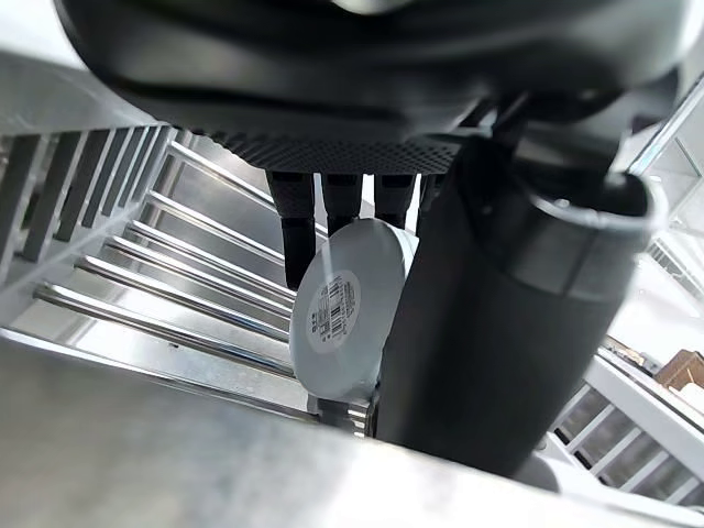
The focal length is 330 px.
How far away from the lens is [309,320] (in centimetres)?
12.3

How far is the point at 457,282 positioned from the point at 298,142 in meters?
0.045

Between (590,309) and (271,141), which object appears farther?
(271,141)

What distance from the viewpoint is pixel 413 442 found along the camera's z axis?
6.1 cm

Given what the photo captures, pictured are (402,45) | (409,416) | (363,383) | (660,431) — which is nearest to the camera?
(402,45)

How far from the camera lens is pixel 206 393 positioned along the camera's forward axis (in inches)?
4.37

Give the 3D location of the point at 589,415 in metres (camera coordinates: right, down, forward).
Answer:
(0.160, 0.099, 0.240)

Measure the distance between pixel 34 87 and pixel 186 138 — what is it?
0.652 ft

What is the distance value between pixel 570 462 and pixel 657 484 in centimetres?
4.9

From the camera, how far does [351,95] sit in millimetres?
46

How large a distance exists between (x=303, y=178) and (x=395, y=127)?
8.6 centimetres

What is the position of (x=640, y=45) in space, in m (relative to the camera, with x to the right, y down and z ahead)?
(0.032, -0.028, 0.039)

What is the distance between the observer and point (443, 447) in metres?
0.059

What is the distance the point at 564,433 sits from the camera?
9.64 inches

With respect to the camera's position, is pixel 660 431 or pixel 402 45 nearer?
pixel 402 45

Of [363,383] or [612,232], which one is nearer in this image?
[612,232]

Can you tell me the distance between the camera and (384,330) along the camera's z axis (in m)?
0.097

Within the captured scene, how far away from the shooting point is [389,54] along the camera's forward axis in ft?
0.132

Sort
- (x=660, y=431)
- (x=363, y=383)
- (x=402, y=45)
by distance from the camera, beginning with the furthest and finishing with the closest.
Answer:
(x=660, y=431), (x=363, y=383), (x=402, y=45)

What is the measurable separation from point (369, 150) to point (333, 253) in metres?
0.060

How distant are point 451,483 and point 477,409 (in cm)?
1.3

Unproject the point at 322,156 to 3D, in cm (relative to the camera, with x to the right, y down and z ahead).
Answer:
(-1.1, -3.0, 7.9)

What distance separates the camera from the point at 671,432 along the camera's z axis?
20.0 cm
